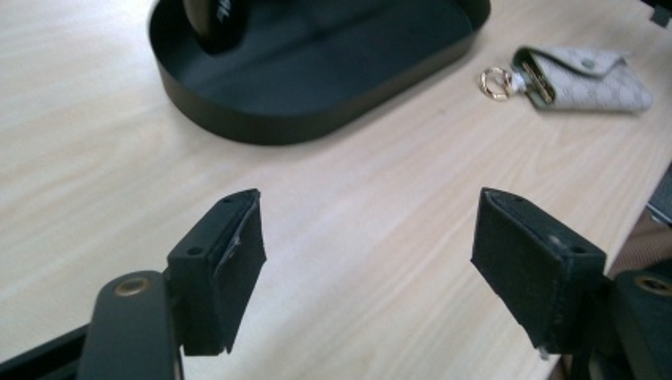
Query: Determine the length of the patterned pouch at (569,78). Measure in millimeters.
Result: 138 millimeters.
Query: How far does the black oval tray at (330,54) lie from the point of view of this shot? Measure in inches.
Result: 10.6 inches.
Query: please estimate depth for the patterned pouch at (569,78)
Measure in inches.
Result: 10.8 inches.
